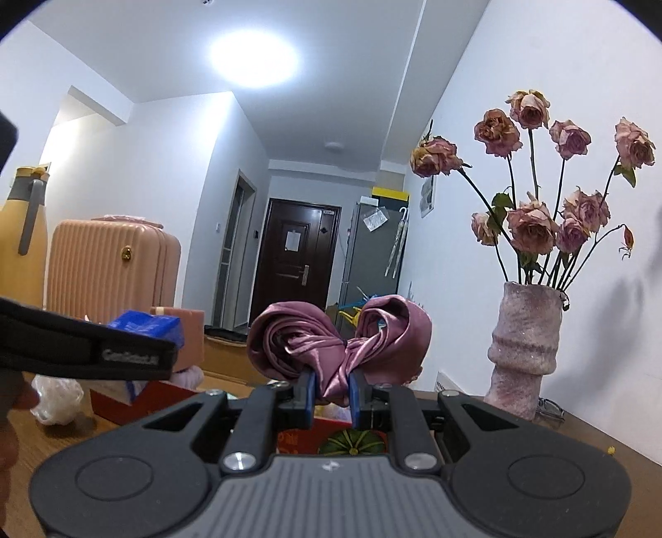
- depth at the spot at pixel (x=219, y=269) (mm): 3632
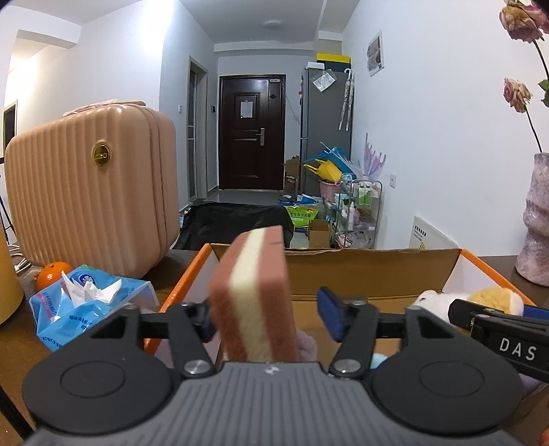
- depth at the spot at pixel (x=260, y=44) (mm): 3579
